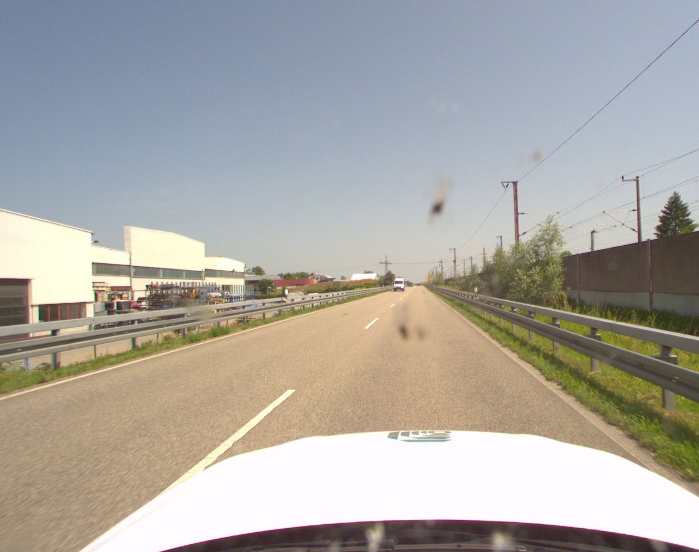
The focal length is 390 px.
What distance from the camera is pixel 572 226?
117ft

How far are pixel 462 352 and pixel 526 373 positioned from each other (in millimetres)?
2233

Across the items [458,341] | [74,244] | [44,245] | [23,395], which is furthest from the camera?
[74,244]

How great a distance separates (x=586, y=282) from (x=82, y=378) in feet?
74.7

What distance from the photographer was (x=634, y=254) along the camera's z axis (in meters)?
15.9

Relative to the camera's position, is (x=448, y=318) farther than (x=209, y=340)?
Yes

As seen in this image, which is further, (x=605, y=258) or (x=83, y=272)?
(x=83, y=272)

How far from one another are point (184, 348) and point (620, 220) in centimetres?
4019

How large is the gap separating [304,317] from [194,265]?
6070cm

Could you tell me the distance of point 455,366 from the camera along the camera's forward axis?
22.1 ft

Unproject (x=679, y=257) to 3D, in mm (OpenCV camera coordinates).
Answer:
(12443, -686, 12828)

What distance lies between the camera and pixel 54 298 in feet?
110

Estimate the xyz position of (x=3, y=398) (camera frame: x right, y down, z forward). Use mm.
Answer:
(-4508, 1622, 6059)

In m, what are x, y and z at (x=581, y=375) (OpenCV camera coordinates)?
(3.56, 1.50, 5.43)

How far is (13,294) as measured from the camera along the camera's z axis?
30.7 m

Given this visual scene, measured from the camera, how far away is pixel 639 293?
15476mm

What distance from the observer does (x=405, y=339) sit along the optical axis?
10.3m

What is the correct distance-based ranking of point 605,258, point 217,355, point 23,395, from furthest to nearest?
1. point 605,258
2. point 217,355
3. point 23,395

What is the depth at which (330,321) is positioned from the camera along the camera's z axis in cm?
1596

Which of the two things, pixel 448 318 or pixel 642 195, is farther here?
pixel 642 195

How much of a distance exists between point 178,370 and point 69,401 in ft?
6.12

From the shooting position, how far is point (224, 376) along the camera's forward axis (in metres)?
6.79

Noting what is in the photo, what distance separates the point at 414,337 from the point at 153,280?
5866 cm
